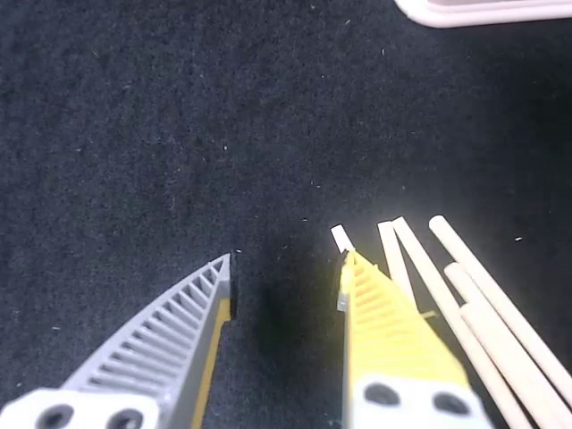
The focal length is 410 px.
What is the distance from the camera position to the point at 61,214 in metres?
0.148

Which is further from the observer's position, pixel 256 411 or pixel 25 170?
pixel 25 170

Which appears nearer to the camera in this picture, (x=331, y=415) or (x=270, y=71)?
(x=331, y=415)

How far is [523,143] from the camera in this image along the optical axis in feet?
0.455

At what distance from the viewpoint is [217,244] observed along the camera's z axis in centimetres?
14.2

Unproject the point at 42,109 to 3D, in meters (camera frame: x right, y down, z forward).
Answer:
(-0.089, -0.038, 0.155)

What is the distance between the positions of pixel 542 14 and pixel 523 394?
12.5 cm

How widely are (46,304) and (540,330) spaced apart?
16.4cm

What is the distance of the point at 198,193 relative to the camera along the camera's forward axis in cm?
14.5

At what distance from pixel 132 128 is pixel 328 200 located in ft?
0.253

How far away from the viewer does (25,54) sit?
0.524 feet

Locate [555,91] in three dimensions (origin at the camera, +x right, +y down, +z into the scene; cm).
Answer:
(9.7, -4.0, 14.0)

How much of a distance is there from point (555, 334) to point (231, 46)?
14.8cm

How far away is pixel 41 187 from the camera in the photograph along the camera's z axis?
0.494 ft

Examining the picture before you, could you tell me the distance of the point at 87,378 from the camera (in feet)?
0.246

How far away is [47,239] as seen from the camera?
147 millimetres

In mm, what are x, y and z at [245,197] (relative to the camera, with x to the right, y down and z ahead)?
(-11, -4, 144)

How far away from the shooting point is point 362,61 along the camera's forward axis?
148 mm

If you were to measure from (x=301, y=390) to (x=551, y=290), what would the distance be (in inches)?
3.40

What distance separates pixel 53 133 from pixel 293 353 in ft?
0.390
